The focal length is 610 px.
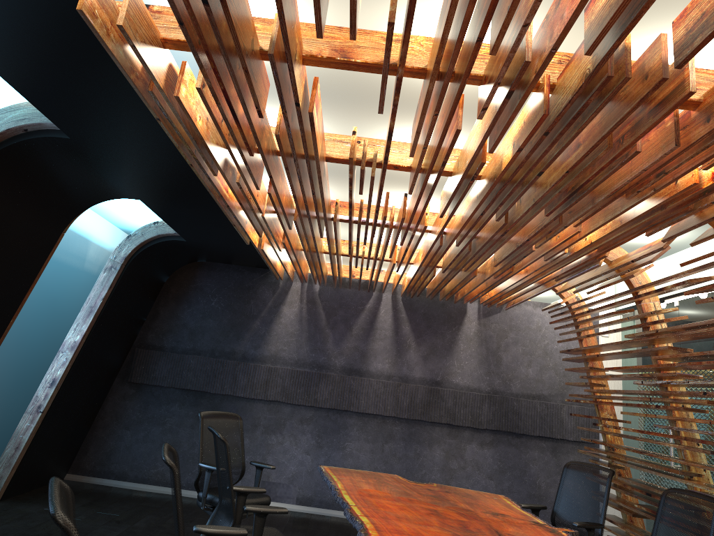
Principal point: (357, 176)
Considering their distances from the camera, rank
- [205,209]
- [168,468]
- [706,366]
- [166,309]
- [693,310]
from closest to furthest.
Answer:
[706,366]
[205,209]
[693,310]
[168,468]
[166,309]

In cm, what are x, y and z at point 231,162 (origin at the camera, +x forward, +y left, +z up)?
(446, 92, 10)

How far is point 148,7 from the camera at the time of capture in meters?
3.00

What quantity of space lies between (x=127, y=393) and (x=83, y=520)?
2267 mm

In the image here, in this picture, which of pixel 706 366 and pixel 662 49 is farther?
pixel 706 366

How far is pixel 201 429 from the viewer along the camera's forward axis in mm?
5684

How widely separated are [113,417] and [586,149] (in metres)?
7.58

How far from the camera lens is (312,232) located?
18.8 ft

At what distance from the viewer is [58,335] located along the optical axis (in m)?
8.40

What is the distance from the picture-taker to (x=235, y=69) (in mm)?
2813

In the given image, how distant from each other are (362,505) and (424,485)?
1.60 meters

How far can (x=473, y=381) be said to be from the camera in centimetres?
847

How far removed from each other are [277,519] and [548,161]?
611cm

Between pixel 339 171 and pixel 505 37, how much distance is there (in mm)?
3585

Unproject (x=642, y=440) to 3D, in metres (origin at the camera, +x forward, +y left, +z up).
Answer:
(5.49, -2.56, -2.37)

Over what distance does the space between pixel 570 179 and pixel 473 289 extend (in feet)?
13.5

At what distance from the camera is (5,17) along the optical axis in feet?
9.29

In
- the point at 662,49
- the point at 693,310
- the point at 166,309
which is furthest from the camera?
the point at 166,309

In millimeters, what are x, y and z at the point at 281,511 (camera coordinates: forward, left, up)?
(3985, 493, -2181)

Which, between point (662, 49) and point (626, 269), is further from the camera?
point (626, 269)

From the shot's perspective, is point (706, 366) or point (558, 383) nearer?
point (706, 366)

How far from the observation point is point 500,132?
306cm

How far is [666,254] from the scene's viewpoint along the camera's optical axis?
7.32 m
